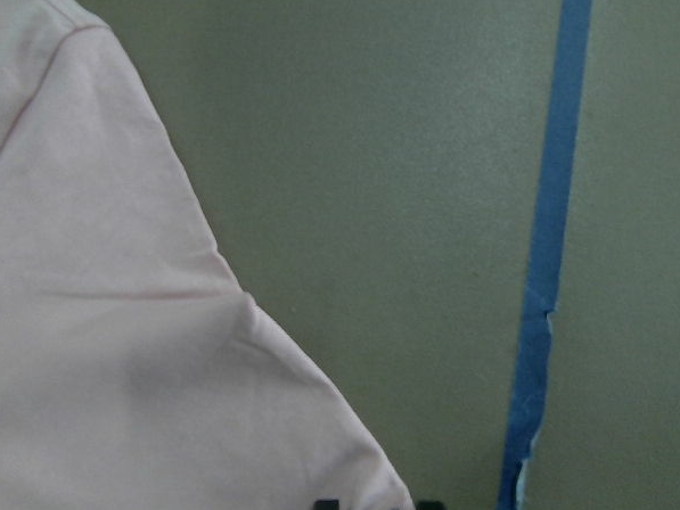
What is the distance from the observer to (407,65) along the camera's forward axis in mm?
185

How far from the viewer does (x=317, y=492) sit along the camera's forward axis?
6.19 inches

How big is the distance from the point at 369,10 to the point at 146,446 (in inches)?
6.54

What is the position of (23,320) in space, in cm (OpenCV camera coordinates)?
(-10.4, 2.2, 17.2)

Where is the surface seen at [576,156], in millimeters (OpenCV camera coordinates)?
(79, -33, 175)

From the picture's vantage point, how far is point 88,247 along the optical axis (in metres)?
0.18

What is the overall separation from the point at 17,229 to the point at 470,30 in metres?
0.17

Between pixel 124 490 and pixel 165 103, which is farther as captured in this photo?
pixel 165 103

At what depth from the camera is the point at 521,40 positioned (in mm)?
185

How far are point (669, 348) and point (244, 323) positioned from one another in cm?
13.2

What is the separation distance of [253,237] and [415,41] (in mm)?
90

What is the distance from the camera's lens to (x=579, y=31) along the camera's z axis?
0.18 meters

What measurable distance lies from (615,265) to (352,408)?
9.4 centimetres

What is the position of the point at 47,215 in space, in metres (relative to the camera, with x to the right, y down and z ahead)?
(-0.100, -0.013, 0.179)

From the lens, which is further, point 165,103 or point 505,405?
point 165,103

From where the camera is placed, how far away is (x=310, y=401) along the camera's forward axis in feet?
0.54

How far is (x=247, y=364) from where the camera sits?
166 millimetres

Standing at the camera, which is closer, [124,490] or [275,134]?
[124,490]

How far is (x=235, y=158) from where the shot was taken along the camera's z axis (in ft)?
0.59

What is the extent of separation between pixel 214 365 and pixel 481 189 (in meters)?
0.10

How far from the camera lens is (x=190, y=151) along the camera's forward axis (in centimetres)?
18.2
